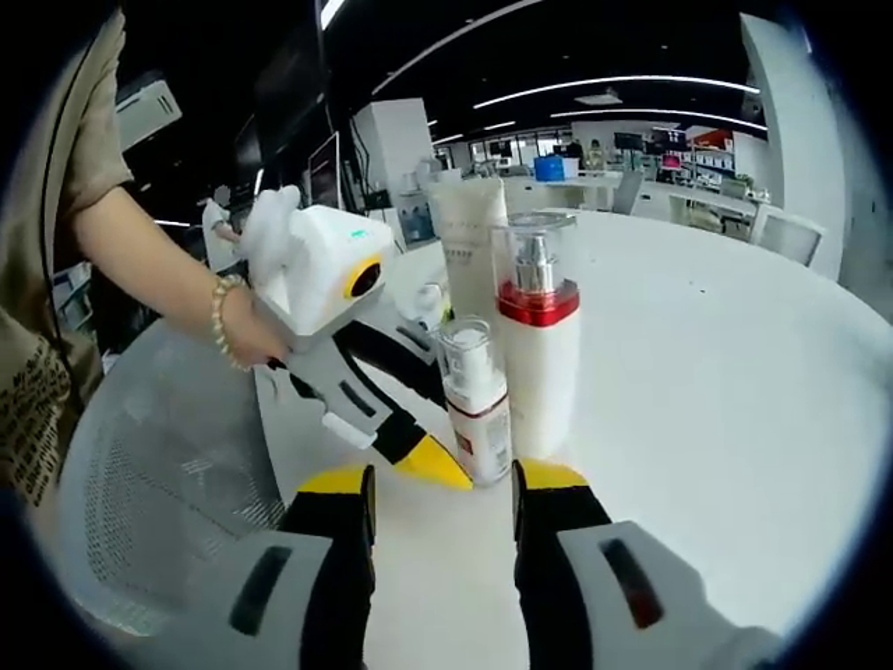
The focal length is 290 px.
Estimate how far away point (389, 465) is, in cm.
21.7
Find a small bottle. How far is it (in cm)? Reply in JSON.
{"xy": [476, 390], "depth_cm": 14.1}
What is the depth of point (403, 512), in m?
0.178
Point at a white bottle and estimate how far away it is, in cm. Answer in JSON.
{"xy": [537, 299], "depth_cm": 13.5}
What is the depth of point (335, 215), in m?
0.136
